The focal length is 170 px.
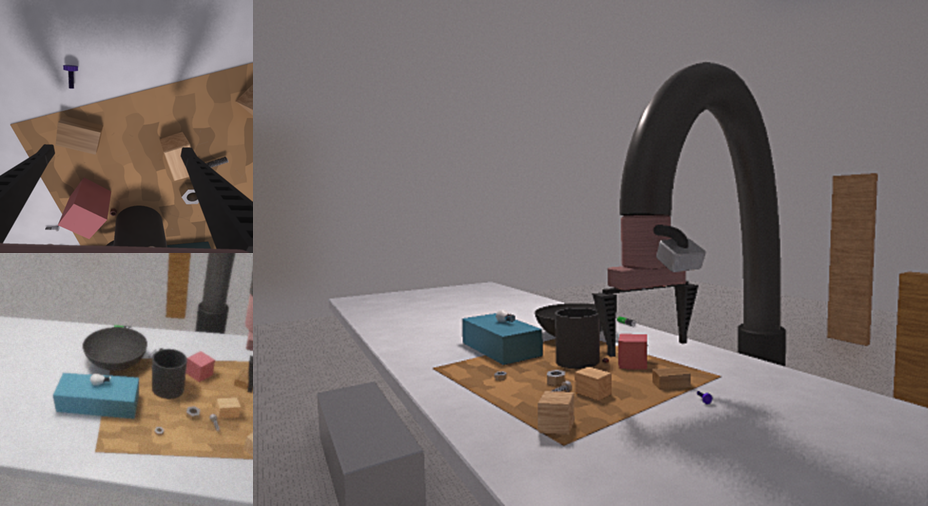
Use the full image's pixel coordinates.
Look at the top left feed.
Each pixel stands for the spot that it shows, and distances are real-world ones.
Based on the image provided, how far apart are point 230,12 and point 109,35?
0.112 metres

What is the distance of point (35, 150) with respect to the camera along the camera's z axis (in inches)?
8.68

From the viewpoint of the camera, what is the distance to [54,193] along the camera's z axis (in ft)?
0.820

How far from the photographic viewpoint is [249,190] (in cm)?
23.7

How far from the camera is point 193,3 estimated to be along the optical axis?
15.3cm

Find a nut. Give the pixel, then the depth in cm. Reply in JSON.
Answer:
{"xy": [190, 197], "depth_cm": 23.7}

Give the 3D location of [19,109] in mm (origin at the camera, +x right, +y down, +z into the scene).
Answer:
(-125, -20, 200)

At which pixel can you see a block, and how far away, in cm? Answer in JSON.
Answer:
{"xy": [173, 154], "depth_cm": 18.1}

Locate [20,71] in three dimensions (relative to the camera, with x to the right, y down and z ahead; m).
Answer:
(-0.113, -0.059, 0.182)

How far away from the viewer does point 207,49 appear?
168 mm

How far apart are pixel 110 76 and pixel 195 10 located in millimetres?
100

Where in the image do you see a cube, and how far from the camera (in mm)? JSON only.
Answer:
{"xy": [86, 208], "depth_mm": 199}

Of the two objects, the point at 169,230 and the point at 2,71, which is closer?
the point at 2,71

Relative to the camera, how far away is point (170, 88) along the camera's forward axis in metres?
0.183

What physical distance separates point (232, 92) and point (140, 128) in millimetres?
106

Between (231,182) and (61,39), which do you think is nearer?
(61,39)

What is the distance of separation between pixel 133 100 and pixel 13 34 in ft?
0.446

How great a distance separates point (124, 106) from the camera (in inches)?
7.60

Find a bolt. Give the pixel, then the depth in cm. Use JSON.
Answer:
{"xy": [71, 74], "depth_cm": 17.2}

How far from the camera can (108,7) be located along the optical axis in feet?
0.513

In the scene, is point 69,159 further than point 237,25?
Yes
